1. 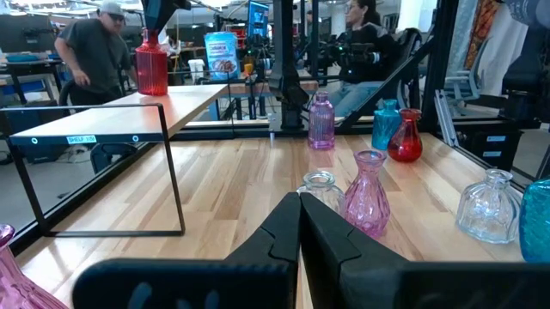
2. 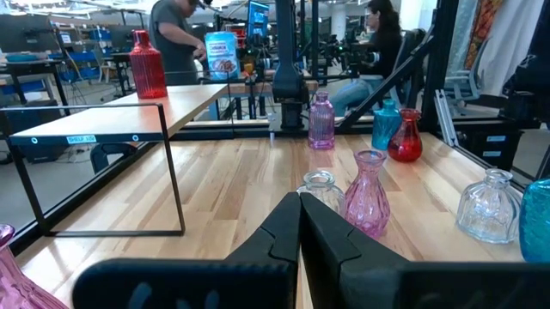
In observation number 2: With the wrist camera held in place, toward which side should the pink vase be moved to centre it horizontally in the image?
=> left
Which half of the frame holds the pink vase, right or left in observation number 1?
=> left
